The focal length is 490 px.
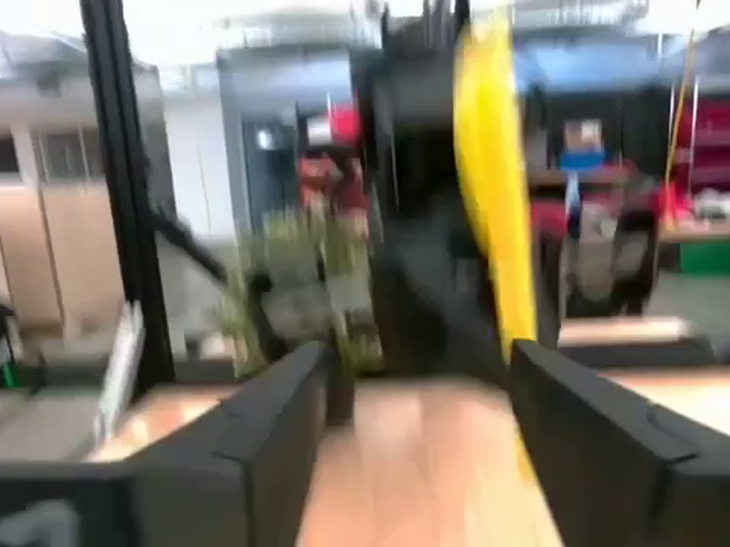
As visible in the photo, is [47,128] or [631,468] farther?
[47,128]

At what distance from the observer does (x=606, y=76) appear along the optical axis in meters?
4.13

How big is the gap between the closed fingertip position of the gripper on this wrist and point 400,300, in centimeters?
9.0

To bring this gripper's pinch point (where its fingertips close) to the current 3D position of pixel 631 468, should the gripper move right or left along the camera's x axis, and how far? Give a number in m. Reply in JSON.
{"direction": "right", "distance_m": 0.023}

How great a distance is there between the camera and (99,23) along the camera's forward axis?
522 mm

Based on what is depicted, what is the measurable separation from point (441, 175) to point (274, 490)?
178 millimetres

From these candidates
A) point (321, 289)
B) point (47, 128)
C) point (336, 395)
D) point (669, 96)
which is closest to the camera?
point (321, 289)

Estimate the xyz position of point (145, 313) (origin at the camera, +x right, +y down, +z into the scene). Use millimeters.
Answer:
(-266, 49, 592)

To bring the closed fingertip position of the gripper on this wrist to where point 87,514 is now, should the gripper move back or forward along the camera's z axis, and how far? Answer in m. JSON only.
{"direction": "back", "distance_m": 0.073}

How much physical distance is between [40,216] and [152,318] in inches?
139.56

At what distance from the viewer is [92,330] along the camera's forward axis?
3730mm

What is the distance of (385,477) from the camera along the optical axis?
0.41m

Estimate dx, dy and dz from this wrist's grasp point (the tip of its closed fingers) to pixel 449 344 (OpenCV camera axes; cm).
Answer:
(1.9, 0.7, 7.0)

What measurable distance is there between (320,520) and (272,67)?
4558 millimetres

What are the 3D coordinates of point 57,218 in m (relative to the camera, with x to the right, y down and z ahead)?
(-2.236, -0.403, 3.549)

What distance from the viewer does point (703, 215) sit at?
2.38 metres

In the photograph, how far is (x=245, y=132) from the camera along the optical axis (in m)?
4.49

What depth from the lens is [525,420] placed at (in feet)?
0.31

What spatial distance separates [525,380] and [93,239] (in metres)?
4.18

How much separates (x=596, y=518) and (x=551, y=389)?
21mm

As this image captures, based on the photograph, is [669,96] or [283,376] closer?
[283,376]

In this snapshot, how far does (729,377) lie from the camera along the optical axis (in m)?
0.56

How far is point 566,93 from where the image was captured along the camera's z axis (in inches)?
159.12

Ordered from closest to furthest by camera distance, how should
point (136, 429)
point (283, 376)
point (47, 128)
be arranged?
point (283, 376) → point (136, 429) → point (47, 128)

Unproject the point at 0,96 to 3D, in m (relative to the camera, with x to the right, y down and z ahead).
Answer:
(-3.096, -1.506, 4.148)

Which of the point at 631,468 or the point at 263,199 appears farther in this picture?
the point at 263,199
